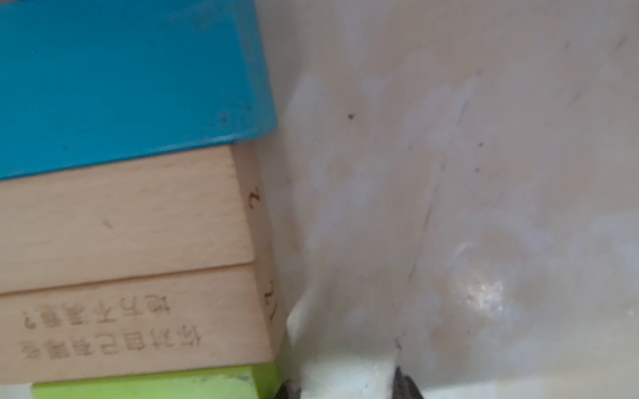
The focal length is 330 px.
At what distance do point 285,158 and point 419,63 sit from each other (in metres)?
0.037

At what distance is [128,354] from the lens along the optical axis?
0.281 ft

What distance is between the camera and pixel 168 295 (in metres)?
0.079

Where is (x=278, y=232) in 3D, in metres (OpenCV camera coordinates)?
(-0.010, 0.008, 0.088)

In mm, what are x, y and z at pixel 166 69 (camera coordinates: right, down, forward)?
(-28, -22, 65)

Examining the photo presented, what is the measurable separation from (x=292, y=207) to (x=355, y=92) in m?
0.030

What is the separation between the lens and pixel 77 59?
0.066 meters

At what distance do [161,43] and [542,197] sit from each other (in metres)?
0.087

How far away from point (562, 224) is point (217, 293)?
0.275 ft

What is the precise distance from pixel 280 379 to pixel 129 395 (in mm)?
39

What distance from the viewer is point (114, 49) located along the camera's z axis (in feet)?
0.213

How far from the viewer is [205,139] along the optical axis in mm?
68

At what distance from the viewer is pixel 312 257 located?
8.9cm

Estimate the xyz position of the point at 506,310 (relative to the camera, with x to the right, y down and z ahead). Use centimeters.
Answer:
(5.1, 2.8, 8.6)

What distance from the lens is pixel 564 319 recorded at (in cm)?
8.4

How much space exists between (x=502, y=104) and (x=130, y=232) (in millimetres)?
86

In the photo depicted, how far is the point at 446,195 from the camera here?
0.262ft

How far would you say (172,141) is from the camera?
0.225 feet
